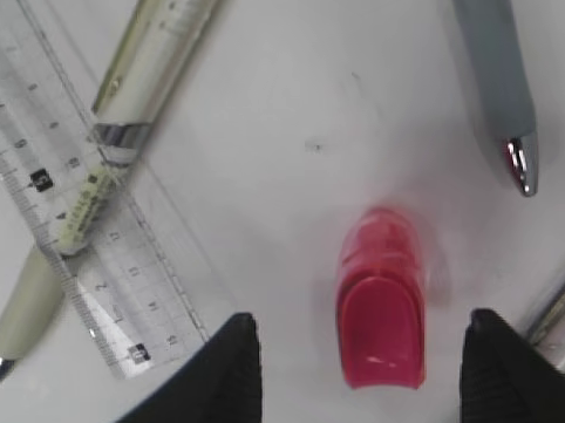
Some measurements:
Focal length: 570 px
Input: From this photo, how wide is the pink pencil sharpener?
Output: approx. 1.9 centimetres
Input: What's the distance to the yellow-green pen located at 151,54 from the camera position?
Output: approx. 13.4 centimetres
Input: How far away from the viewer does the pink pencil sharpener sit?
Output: approx. 12.0 centimetres
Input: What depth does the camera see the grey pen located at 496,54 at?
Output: approx. 12.8 centimetres
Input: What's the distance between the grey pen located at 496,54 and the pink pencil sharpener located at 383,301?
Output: approx. 6.0 centimetres
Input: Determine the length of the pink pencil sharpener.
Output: approx. 4.4 centimetres
